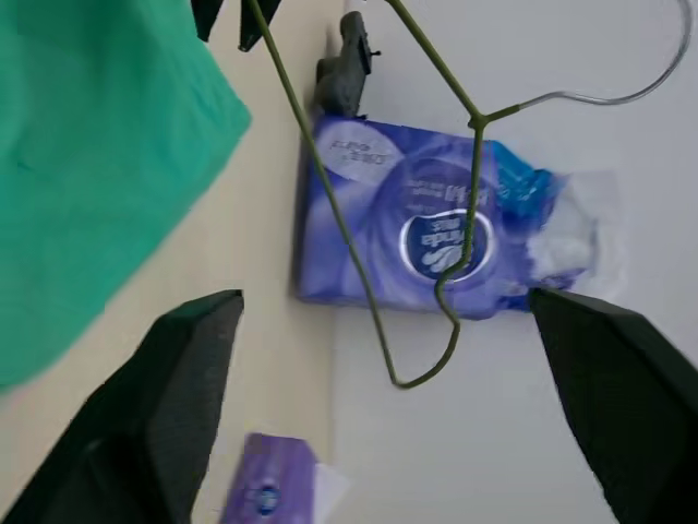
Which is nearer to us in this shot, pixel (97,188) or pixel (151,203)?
The nearer one is pixel (97,188).
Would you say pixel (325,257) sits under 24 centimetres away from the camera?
no
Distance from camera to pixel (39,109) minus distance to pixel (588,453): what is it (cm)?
Something like 11.2 centimetres.
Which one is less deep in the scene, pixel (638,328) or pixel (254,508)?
Pixel (638,328).
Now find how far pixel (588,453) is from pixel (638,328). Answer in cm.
approx 2.6 centimetres
